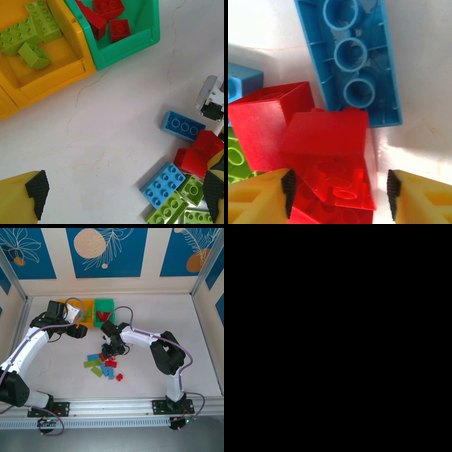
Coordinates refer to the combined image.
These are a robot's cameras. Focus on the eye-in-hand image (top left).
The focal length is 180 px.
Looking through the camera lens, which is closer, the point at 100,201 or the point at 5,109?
the point at 5,109

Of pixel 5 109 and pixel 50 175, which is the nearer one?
pixel 5 109

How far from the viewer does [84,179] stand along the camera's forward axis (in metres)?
0.27

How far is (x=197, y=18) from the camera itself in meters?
0.35

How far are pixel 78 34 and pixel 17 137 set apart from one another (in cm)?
17.3

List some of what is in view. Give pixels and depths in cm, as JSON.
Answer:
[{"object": "orange-yellow bin", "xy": [47, 79], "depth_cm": 25.5}, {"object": "blue brick", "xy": [168, 184], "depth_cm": 26.3}, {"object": "green bin", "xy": [126, 51], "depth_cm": 28.5}]

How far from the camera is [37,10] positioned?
29.7 cm

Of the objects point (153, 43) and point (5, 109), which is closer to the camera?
point (5, 109)

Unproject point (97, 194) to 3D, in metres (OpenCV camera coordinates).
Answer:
(-0.021, 0.122, 0.270)

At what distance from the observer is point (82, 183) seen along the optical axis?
0.27 metres

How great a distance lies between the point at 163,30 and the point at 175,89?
0.12 m

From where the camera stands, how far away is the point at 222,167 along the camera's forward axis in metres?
0.20

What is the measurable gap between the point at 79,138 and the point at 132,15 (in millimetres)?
229

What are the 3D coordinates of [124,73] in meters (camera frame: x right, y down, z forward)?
(0.022, -0.067, 0.315)

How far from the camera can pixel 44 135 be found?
0.28 m

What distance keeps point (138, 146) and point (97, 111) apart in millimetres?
87

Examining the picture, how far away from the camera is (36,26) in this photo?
10.80 inches

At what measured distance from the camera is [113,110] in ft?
0.98
